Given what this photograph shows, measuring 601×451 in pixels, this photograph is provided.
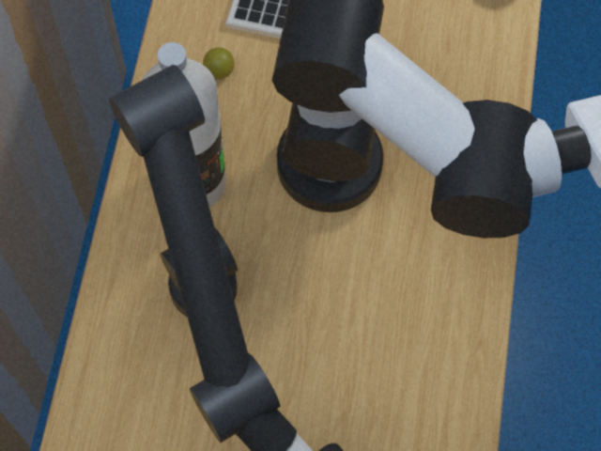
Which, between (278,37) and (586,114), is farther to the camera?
(278,37)

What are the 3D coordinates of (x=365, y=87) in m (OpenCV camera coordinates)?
(0.069, -0.145, 1.272)

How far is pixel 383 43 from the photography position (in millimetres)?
1286

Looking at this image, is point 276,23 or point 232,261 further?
point 276,23

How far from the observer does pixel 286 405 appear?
1452 mm

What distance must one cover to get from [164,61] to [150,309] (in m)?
0.36

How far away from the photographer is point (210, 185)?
4.933ft

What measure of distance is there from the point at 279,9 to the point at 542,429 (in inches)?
41.23

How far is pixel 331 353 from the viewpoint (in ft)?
4.85

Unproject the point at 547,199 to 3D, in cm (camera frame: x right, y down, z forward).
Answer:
(50.7, -5.3, 247.7)

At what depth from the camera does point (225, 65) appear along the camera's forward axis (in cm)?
160.0

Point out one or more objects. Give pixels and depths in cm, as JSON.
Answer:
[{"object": "ball", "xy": [219, 62], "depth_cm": 159.6}]

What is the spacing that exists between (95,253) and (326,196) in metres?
0.30

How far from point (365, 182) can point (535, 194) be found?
0.30 metres

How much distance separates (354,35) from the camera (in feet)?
4.14

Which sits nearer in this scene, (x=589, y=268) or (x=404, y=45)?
(x=404, y=45)

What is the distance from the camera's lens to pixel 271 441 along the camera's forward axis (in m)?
1.20

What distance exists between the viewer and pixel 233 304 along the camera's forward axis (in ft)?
3.89
